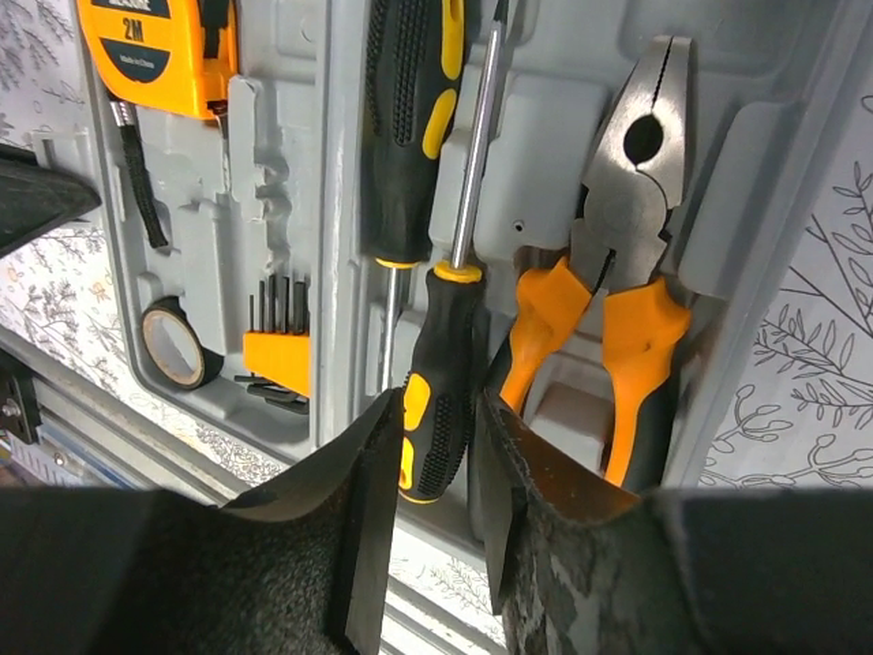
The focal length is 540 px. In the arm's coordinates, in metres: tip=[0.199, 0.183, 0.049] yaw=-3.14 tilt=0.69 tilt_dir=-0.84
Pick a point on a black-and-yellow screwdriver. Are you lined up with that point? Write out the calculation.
Black-and-yellow screwdriver: pixel (441, 388)
Where the gripper would land, going straight down: (471, 372)
Gap right in the image ≈ -0.008 m
Gap up in the image ≈ -0.005 m
Image right, in the arm's axes = (cos(yaw), sin(yaw)) = (cos(-3.14), sin(-3.14)) = (-1.000, -0.002)
Image up, in the arm's axes = (-sin(yaw), cos(yaw)) = (0.002, -1.000)
Move = gap right × image right + gap up × image up = -0.008 × (-1.000, -0.002) + (-0.005) × (0.002, -1.000) = (0.008, 0.005) m
New position = tip + move = (0.199, 0.183) + (0.008, 0.005) = (0.207, 0.188) m
Length of the move = √(0.008² + 0.005²) = 0.009 m
Lined up (within 0.02 m)? 0.009 < 0.02, so yes
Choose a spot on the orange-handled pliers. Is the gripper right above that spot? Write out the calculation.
Orange-handled pliers: pixel (634, 178)
Where the gripper would land, going straight down: (471, 372)
Gap right in the image ≈ 0.041 m
Gap up in the image ≈ 0.060 m
Image right, in the arm's axes = (cos(yaw), sin(yaw)) = (cos(-3.14), sin(-3.14)) = (-1.000, -0.002)
Image up, in the arm's axes = (-sin(yaw), cos(yaw)) = (0.002, -1.000)
Move = gap right × image right + gap up × image up = 0.041 × (-1.000, -0.002) + 0.060 × (0.002, -1.000) = (-0.041, -0.060) m
New position = tip + move = (0.199, 0.183) + (-0.041, -0.060) = (0.158, 0.123) m
Length of the move = √((-0.041)² + (-0.060)²) = 0.073 m
Lined up (within 0.02 m)? 0.073 ≥ 0.02, so no
